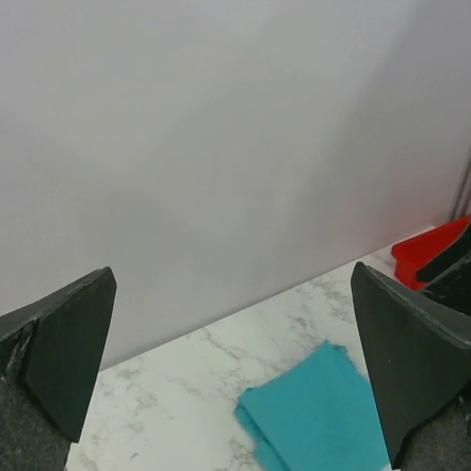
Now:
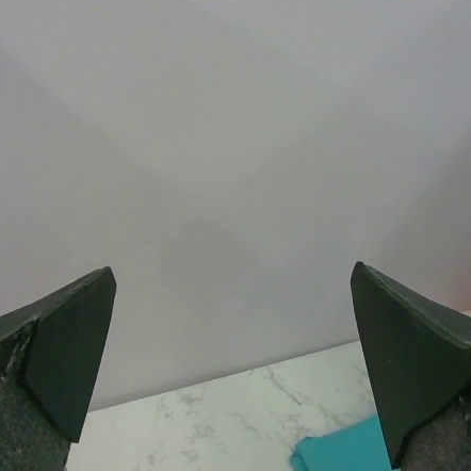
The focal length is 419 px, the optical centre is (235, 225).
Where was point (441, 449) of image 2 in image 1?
on the gripper
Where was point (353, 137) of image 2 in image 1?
[260, 88]
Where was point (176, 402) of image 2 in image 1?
[114, 378]
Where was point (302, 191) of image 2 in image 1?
[215, 147]
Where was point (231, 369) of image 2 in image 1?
[167, 336]
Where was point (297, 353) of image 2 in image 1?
[231, 310]
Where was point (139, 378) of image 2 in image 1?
hidden
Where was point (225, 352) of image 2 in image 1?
[158, 320]
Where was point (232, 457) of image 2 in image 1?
[178, 421]
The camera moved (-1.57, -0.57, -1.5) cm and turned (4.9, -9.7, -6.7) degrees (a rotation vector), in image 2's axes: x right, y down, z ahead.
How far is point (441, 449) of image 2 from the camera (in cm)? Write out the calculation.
In image 1: it moves with the camera, so can't triangulate
Depth by eye ≈ 8.5 cm
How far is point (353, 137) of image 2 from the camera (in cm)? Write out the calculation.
In image 1: (260, 88)
Lens distortion: small
With the camera's turn undone = (260, 88) rotated by (-4.9, 9.7, 6.7) degrees = (345, 131)
Parallax in x = 345 - 353 = -8 px, too small to triangulate
Depth by eye ≈ 61.4 cm
